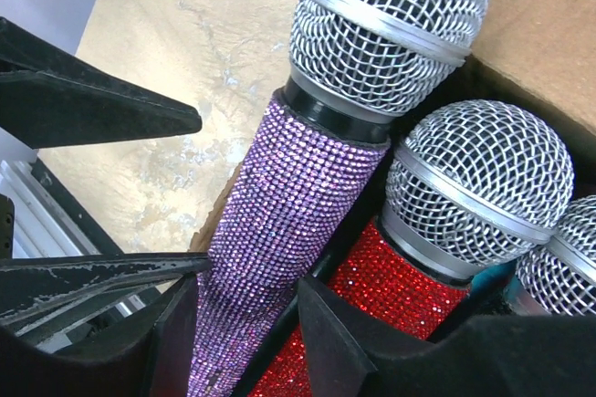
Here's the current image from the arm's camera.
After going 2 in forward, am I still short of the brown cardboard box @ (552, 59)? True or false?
False
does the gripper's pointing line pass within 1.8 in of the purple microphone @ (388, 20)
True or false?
False
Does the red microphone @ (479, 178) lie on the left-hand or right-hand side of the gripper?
Right
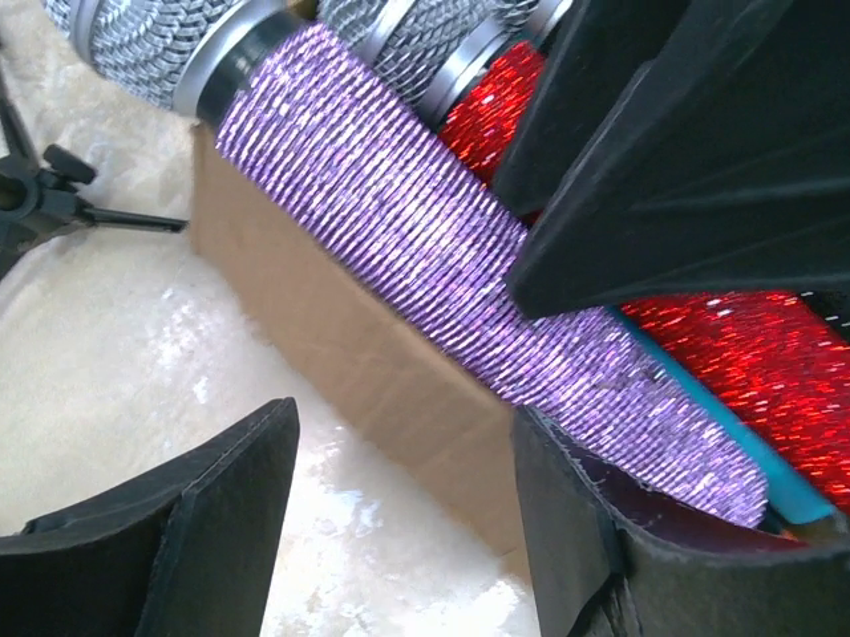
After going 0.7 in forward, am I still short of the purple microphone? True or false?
True
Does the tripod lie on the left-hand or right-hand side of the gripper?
Left
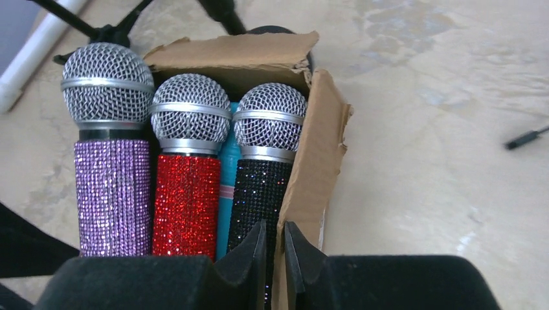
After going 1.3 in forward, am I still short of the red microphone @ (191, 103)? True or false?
True
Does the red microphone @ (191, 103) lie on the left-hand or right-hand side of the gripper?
Left
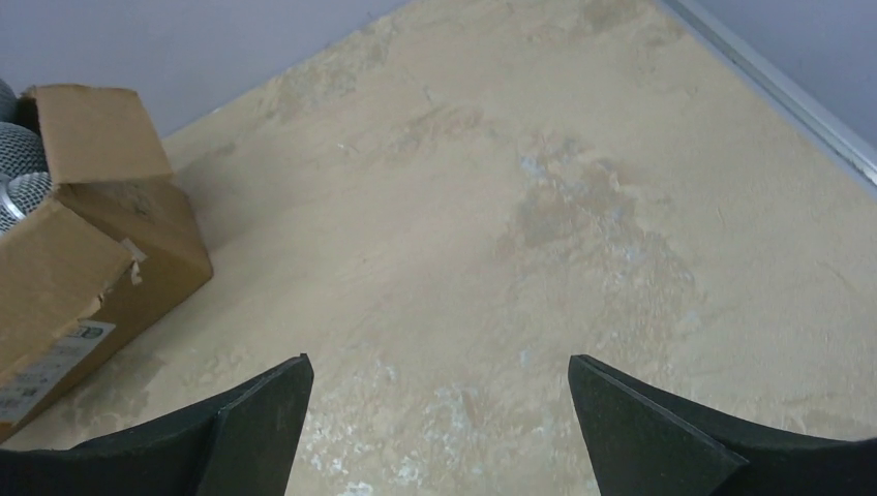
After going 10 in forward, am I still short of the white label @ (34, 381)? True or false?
False
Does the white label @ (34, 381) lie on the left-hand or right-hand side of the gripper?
Left
